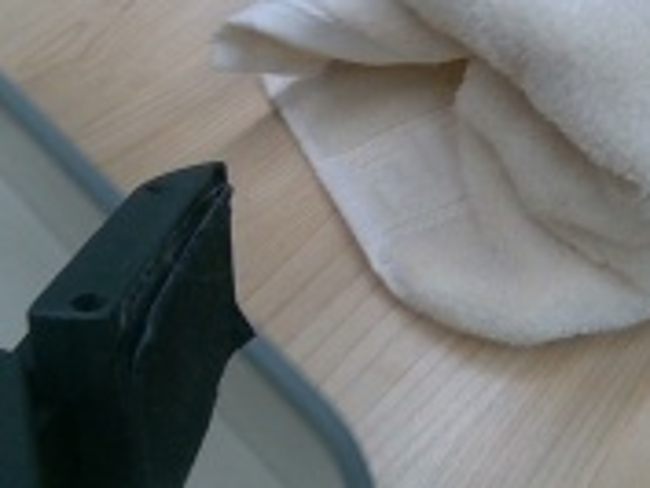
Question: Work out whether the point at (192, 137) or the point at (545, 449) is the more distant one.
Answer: point at (192, 137)

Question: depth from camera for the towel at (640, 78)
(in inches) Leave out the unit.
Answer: 8.2

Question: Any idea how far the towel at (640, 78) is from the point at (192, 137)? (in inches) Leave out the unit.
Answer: 6.6

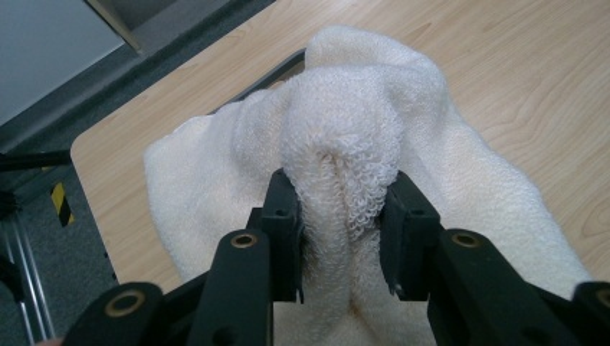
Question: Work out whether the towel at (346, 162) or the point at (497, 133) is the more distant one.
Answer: point at (497, 133)

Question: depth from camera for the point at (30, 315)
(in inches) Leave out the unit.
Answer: 43.3

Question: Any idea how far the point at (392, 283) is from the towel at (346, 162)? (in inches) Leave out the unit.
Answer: 1.4

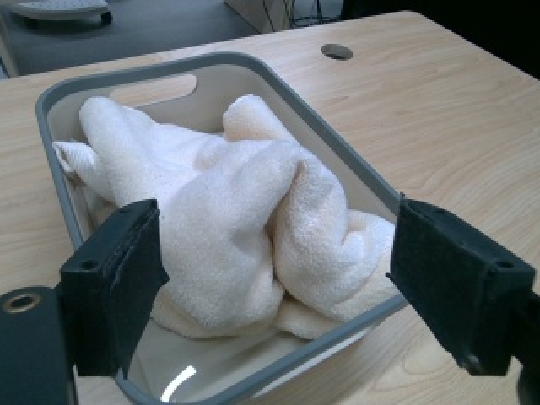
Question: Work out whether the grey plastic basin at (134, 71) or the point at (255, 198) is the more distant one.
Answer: grey plastic basin at (134, 71)

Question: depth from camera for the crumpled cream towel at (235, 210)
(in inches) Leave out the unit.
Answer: 7.6

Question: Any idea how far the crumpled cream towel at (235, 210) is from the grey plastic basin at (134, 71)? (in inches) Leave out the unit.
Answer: 7.3

